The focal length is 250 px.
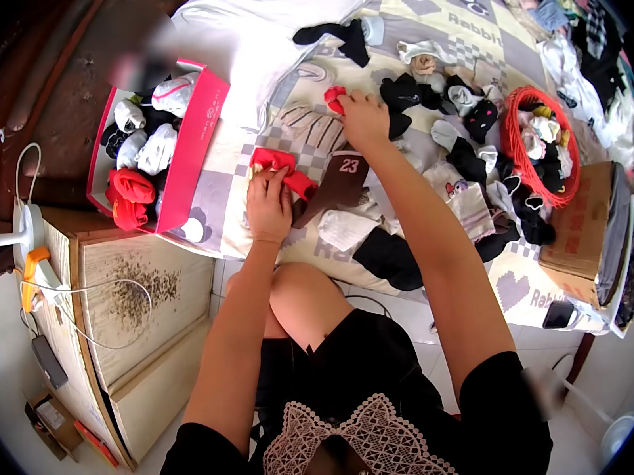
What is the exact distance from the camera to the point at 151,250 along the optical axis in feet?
1.53

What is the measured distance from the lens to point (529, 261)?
16.78 inches

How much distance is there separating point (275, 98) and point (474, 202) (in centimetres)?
43.5

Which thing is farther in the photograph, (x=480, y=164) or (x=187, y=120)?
(x=480, y=164)

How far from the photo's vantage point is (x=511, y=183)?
40.2 centimetres

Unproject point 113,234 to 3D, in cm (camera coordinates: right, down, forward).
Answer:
(-41.3, -0.4, 36.9)

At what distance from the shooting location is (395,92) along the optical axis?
401mm

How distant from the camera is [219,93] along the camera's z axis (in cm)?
36.3

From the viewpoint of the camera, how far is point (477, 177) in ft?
1.26

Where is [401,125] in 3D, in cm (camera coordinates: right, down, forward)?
(15.7, -20.8, 40.1)

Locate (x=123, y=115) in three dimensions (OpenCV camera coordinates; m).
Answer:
(-0.325, -0.204, 0.275)

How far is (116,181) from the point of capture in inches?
11.65

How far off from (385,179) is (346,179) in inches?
3.22

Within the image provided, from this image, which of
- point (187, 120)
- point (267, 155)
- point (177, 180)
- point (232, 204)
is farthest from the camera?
point (232, 204)

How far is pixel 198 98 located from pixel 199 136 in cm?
7.5

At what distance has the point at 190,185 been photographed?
416 millimetres

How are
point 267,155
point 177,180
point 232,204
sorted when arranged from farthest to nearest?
point 232,204 > point 267,155 > point 177,180

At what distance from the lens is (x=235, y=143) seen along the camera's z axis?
1.449ft

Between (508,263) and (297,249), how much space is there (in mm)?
476

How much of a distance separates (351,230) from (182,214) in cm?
33.0

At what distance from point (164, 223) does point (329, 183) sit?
0.30 metres

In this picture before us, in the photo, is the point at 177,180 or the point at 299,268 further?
the point at 299,268
